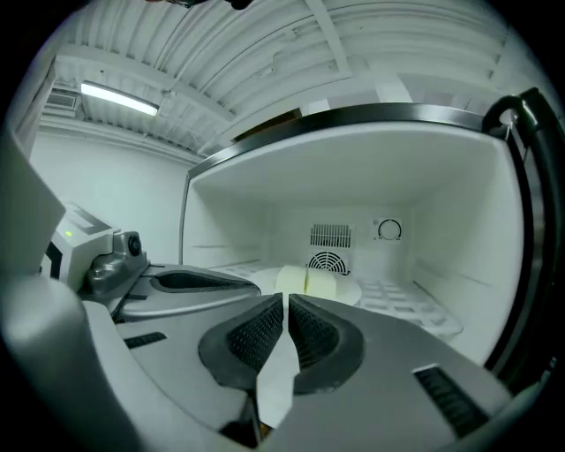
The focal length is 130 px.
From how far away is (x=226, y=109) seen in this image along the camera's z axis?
6.770 feet

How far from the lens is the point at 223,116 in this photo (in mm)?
2072

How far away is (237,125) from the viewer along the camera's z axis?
224.9cm

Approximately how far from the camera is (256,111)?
6.282ft

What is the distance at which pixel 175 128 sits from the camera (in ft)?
7.678
